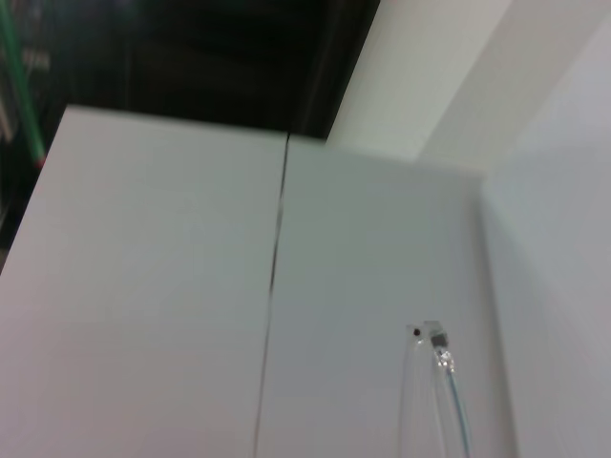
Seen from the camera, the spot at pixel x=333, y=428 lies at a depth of 77.1 cm.
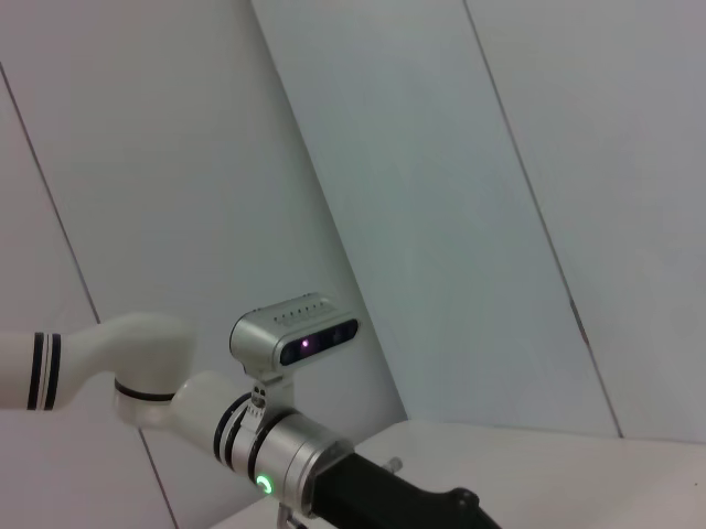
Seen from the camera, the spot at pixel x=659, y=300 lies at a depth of 66.7 cm.
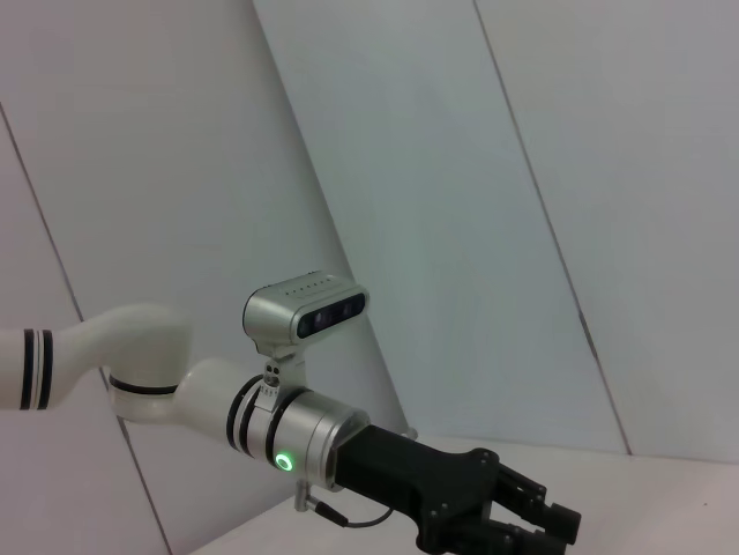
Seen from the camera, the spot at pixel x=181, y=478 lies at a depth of 93.9 cm.
